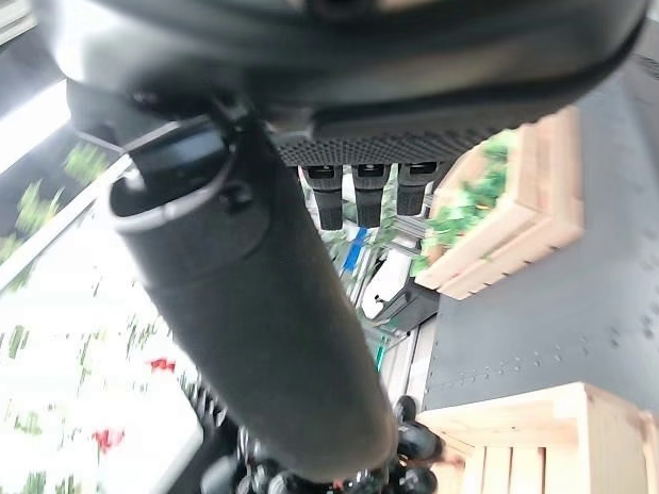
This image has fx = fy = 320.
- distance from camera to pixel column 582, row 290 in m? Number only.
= 0.514
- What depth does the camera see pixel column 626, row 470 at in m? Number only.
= 0.267
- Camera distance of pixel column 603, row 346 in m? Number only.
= 0.443
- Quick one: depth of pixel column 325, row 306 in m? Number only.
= 0.070
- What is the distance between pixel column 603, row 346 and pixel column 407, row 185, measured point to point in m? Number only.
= 0.473
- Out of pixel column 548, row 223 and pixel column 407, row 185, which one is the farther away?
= pixel column 548, row 223
